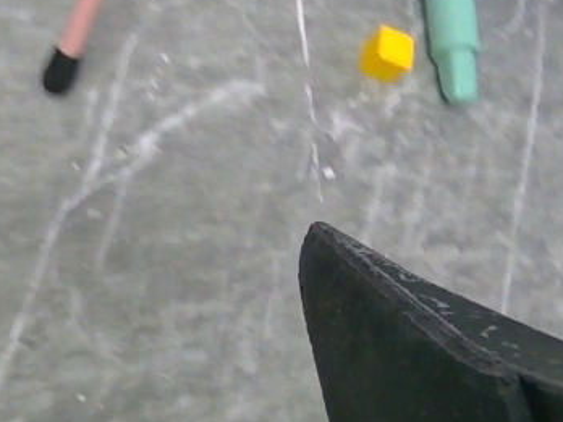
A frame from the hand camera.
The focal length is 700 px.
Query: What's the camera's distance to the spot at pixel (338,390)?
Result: Approximately 13.2 centimetres
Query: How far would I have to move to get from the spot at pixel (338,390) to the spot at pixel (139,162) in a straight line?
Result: Approximately 29.7 centimetres
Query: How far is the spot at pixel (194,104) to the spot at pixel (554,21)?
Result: Approximately 32.8 centimetres
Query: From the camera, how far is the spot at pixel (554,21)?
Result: Approximately 60.4 centimetres
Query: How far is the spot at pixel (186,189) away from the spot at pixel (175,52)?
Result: Approximately 9.2 centimetres
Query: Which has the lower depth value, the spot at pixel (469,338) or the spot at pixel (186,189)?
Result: The spot at pixel (469,338)
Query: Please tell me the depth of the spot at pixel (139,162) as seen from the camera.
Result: Approximately 40.7 centimetres
